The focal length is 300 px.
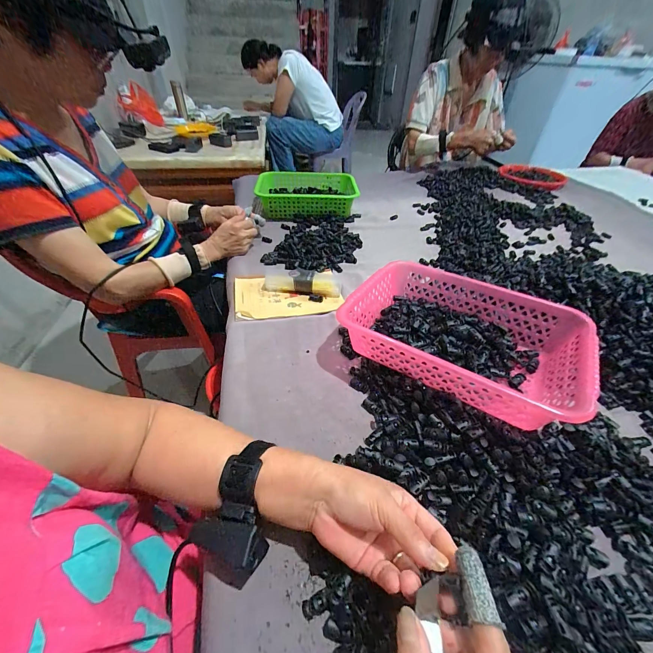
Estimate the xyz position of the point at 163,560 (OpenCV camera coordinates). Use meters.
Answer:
(-0.182, 0.261, 0.335)

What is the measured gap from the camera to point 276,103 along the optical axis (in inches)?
89.55

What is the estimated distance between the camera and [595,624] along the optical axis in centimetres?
25.1

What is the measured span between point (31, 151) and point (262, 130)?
1763 millimetres

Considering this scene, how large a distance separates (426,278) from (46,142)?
0.70m

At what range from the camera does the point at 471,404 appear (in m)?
0.39

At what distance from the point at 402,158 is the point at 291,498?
4.946 ft

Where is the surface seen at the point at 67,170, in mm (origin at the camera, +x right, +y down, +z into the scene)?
(-463, -279, 537)

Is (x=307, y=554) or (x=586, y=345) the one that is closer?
(x=307, y=554)

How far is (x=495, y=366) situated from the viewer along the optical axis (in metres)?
0.43

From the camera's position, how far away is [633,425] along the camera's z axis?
41.0 cm

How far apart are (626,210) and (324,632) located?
4.630 feet

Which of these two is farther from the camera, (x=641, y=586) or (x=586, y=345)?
(x=586, y=345)

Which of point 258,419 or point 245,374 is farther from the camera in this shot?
point 245,374

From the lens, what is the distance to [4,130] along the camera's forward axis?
0.47 m

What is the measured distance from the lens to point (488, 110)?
4.123 feet

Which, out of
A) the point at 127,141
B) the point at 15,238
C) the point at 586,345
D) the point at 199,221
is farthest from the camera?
the point at 127,141

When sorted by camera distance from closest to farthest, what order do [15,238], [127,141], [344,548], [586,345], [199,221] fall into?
[344,548] → [586,345] → [15,238] → [199,221] → [127,141]

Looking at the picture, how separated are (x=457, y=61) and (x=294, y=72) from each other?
1168 mm

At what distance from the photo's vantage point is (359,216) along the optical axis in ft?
3.04

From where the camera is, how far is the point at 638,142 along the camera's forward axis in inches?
59.09

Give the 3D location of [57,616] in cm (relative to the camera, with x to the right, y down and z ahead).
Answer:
(-15.4, 16.7, 17.2)

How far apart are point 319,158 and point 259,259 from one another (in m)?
2.19
